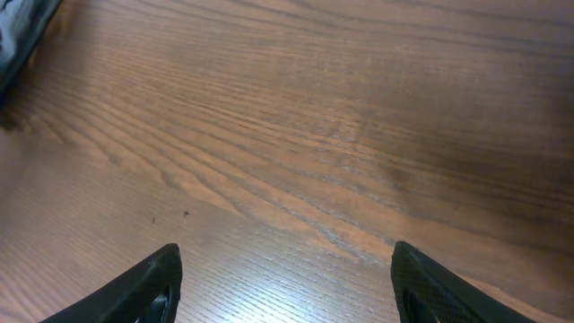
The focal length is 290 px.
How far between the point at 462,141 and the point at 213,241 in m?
0.223

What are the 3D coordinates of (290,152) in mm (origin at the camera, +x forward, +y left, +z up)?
(265, -5, 7)

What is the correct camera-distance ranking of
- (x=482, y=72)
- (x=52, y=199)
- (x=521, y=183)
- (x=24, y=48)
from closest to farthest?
(x=521, y=183), (x=482, y=72), (x=52, y=199), (x=24, y=48)

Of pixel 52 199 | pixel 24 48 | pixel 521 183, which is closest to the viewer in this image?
pixel 521 183

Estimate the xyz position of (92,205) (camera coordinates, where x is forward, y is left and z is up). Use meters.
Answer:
(0.321, 0.213, -0.050)

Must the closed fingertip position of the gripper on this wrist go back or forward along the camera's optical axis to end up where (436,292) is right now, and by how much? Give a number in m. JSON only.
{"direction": "back", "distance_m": 0.028}

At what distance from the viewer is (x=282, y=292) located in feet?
0.765

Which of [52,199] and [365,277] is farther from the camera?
[52,199]

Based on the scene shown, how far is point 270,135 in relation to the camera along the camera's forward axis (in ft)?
0.906

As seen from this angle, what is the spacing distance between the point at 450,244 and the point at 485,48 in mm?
161

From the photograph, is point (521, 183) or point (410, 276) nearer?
point (410, 276)

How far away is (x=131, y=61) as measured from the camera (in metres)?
0.368

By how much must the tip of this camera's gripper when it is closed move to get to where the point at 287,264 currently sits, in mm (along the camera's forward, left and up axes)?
(143, -3, -50)

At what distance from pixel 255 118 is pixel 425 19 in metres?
0.180

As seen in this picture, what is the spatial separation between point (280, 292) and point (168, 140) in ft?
0.637

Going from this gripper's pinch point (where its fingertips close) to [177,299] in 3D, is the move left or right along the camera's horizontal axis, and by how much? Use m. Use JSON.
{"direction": "left", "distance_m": 0.034}

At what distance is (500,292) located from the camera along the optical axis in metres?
0.190

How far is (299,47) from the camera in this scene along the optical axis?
29.4 centimetres

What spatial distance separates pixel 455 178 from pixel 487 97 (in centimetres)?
7.0

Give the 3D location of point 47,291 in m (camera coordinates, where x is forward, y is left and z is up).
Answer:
(0.308, 0.254, -0.140)

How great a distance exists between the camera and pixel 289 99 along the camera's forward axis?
28.1 cm

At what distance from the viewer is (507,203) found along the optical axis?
20.2 centimetres

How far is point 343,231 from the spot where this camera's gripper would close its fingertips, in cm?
14.6

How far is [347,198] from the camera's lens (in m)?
0.238

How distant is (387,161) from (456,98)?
7.5 cm

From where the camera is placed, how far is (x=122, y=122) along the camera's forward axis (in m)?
0.343

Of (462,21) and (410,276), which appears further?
(462,21)
